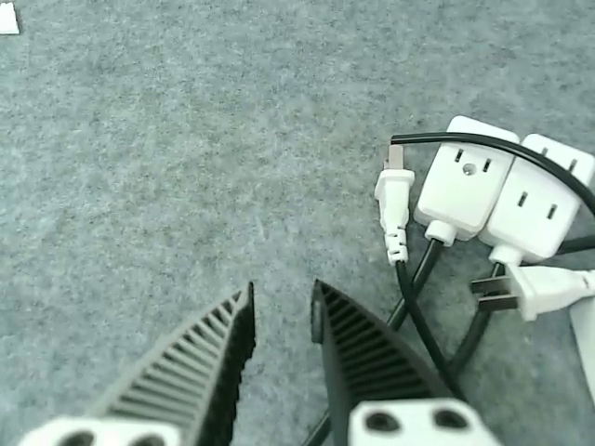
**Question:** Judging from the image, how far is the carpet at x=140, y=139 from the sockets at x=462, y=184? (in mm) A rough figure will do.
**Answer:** 144 mm

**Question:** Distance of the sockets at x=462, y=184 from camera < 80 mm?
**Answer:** no

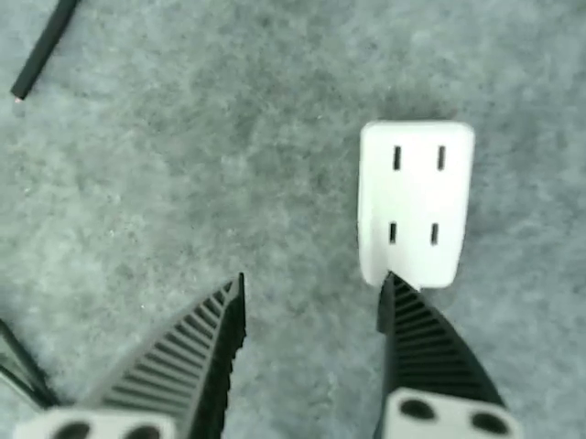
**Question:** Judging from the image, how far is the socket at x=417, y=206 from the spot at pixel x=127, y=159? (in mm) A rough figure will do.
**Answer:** 90 mm

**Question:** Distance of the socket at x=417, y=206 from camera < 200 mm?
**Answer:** yes

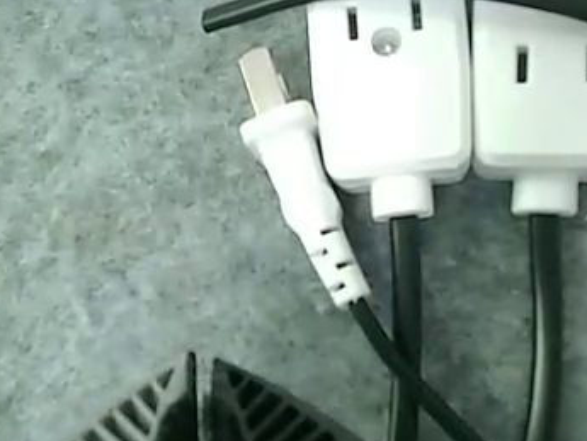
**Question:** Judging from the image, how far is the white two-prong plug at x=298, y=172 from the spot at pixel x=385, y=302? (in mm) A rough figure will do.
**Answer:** 29 mm

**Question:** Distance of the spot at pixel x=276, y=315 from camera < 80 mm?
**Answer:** no

